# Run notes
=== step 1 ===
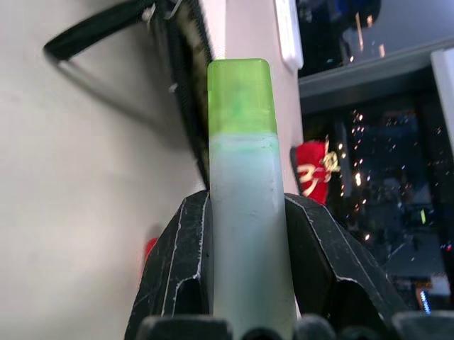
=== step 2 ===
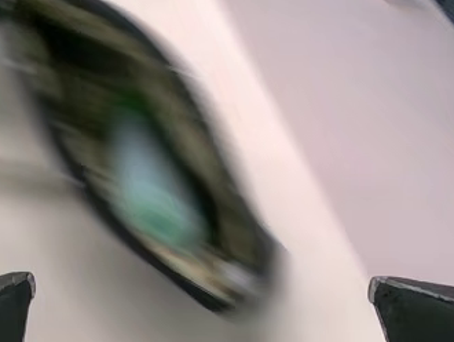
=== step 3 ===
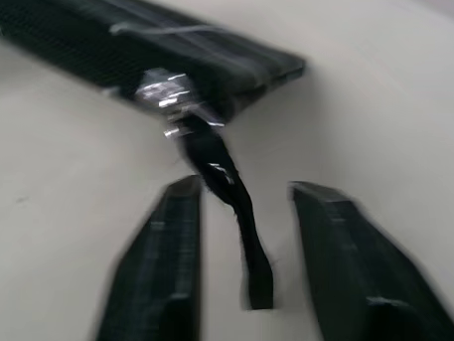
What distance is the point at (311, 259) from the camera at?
8.7 centimetres.
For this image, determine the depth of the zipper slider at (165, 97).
9.5 centimetres.
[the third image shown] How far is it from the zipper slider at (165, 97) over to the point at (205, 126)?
1.3 centimetres.
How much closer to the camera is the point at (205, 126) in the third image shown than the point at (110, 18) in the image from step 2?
9.1 centimetres.
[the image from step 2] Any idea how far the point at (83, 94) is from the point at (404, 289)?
13.0 centimetres.
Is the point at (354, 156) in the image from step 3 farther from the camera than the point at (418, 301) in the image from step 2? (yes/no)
Yes.
